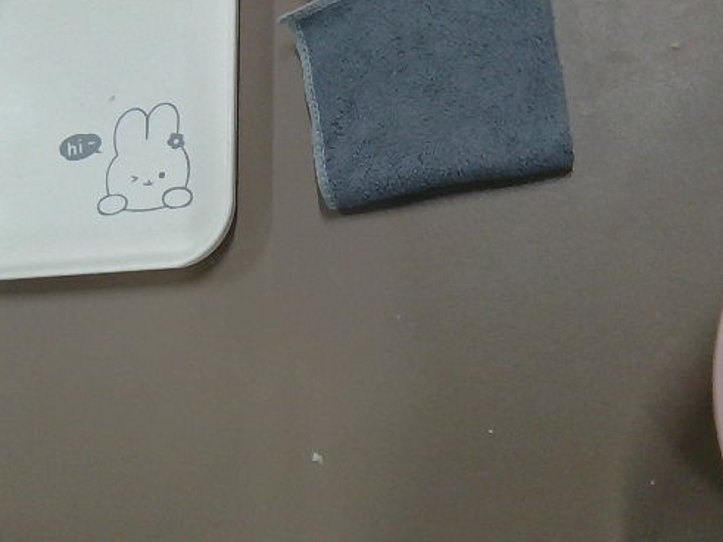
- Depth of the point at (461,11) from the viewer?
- 34.6 centimeters
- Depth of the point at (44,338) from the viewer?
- 38.0 centimeters
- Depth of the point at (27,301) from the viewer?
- 38.8 centimeters
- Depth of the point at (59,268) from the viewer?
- 38.0 centimeters
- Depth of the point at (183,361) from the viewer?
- 35.7 centimeters
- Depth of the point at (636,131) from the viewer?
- 32.2 centimeters
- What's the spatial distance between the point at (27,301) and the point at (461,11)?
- 28.9 centimeters
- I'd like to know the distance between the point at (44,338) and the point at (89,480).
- 8.5 centimeters
